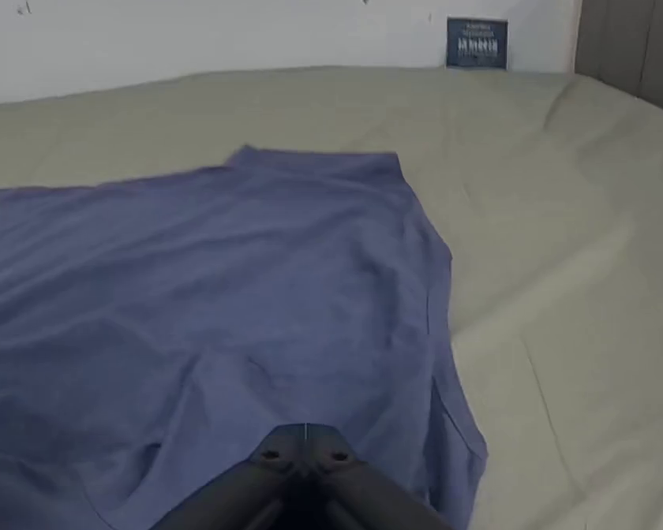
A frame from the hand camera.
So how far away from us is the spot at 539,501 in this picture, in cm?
22.9 cm

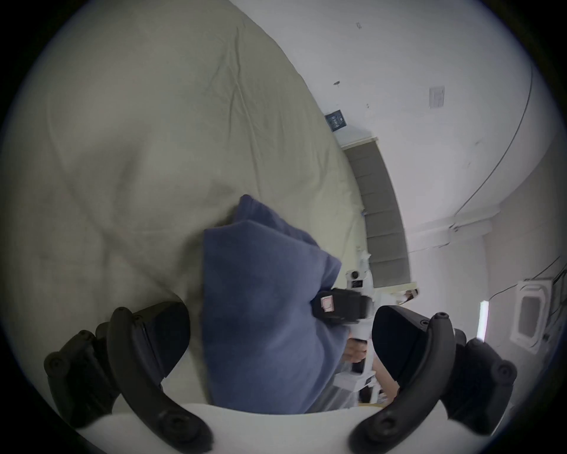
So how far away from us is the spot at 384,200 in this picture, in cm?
101.2 cm

